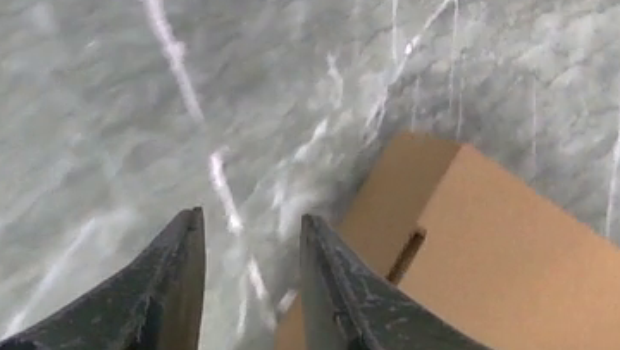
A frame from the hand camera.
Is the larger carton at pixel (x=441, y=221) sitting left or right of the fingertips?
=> right
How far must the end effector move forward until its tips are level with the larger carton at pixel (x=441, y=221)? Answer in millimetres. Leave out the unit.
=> 35
